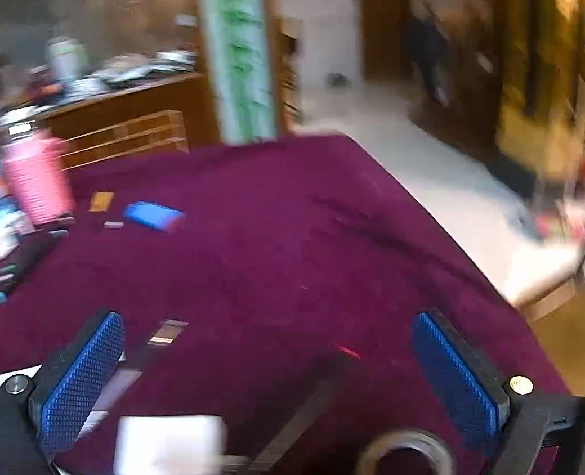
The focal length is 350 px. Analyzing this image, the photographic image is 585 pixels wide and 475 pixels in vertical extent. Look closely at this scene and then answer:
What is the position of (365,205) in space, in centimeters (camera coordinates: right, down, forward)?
(9.0, -3.8, 41.8)

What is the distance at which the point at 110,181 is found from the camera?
21.65 inches

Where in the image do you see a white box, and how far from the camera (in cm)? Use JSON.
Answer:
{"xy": [170, 449], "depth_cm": 16.9}

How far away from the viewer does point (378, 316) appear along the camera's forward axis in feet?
0.922

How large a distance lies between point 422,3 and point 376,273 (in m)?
3.204

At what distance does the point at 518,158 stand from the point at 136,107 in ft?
6.563

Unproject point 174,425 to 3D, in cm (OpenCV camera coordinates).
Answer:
(-7.0, 11.8, 18.2)

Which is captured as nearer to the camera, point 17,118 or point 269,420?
point 269,420

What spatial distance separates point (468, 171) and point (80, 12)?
7.749 feet

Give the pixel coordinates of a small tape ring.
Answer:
[406, 469]

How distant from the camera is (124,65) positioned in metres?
1.033

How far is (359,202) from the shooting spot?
1.395 feet

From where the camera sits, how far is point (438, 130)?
8.759 feet

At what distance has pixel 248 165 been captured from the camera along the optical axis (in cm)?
55.1

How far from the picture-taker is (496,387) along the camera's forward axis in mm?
68

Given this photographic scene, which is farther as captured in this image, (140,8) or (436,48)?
(436,48)

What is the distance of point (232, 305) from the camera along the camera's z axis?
0.306 m

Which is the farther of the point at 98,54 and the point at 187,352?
the point at 98,54

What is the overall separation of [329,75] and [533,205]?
343.6 centimetres
